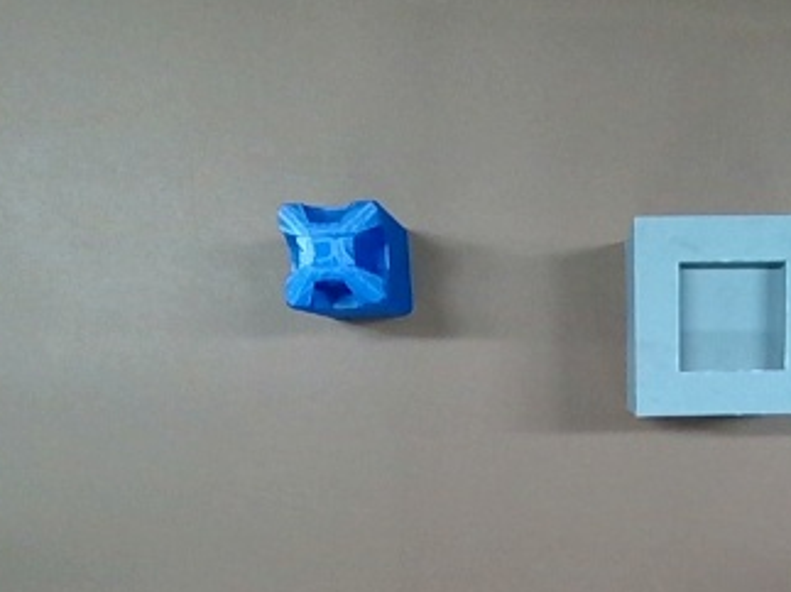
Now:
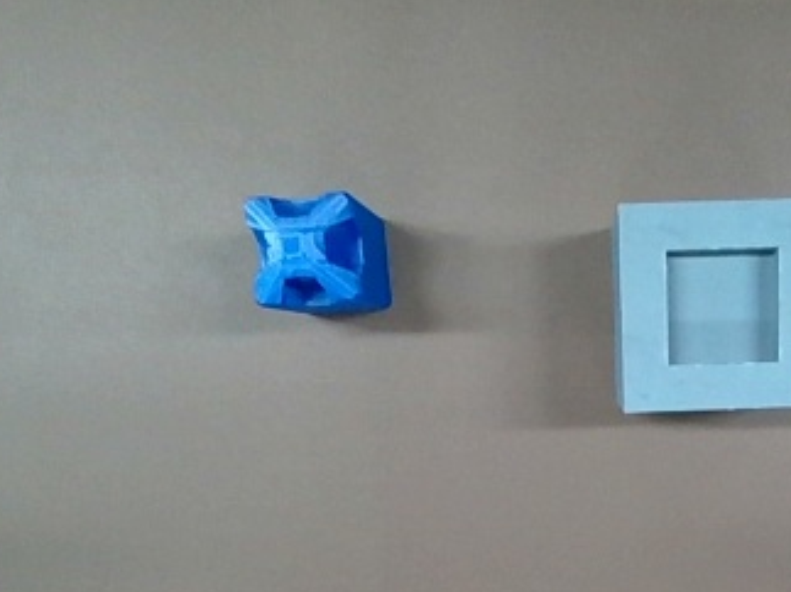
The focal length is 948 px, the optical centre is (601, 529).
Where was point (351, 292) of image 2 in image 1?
[378, 296]
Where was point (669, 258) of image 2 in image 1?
[682, 269]
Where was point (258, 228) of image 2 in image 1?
[290, 233]
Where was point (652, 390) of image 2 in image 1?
[663, 395]
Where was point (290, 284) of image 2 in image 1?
[319, 287]
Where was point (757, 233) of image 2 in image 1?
[766, 247]
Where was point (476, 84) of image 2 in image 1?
[498, 102]
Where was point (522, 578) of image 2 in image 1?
[533, 578]
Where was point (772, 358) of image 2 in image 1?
[779, 366]
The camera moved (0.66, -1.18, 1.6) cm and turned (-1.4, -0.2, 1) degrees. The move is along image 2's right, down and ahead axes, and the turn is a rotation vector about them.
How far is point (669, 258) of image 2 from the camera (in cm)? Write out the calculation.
Match in image 1: (682, 269)
Lens distortion: small
Without the rotation = (682, 269) rotated by (1.4, 0.2, -1) degrees = (681, 242)
Parallax in y = 242 − 258 = -16 px
Pixels from centre = 242 − 529 = -287 px
Depth = (focal length × move down − pixels from centre × move ahead) / parallax = (948 × (-1.18) − (-287) × 1.6) / (-16) = (-1118.64 − (-459.2)) / (-16) = -659.44 / (-16) = 41.2 cm
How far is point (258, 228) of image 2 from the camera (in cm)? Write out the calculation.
Match in image 1: (290, 233)
Lens distortion: small
Without the rotation = (290, 233) rotated by (1.4, 0.2, -1) degrees = (286, 213)
Parallax in x = 286 − 258 = 28 px
Pixels from centre = 286 − 601 = -315 px
Depth = (focal length × move right − pixels from centre × move ahead) / parallax = (948 × 0.66 − (-315) × 1.6) / 28 = (625.68 − (-504)) / 28 = 1129.68 / 28 = 40.3 cm
